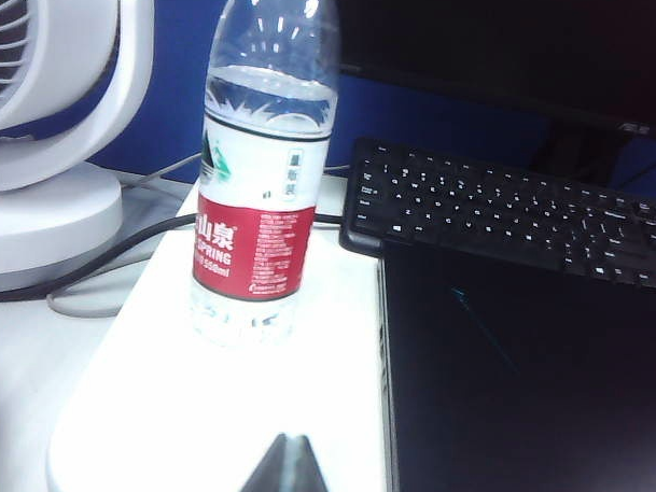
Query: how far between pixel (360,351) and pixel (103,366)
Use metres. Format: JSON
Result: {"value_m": 0.144}
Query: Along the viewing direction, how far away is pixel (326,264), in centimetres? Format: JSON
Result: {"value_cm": 39.7}
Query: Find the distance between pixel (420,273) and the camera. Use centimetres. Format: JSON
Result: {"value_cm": 35.0}
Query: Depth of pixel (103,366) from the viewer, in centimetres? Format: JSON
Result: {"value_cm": 24.9}
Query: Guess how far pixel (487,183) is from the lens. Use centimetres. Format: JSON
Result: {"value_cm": 49.3}
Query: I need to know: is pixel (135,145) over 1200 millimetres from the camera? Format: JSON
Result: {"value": false}
